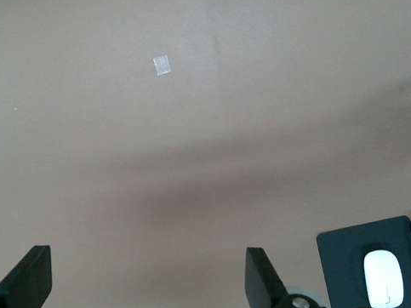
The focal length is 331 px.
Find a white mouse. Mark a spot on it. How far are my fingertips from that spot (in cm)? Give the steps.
Where the fingertips would meet: pixel (149, 254), depth: about 16.4 cm
White mouse: pixel (383, 278), depth: about 58.1 cm
Forward = object depth - fingertip depth = 58.1 - 16.4 = 41.7 cm
Right of the fingertips: about 39.1 cm
Down from the fingertips: about 20.3 cm
Distance = sqrt(forward^2 + right^2 + down^2) = sqrt(41.7^2 + 39.1^2 + 20.3^2) = 60.7 cm
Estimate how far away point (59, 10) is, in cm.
57.0
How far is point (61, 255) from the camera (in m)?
0.631
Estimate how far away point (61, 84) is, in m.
0.588
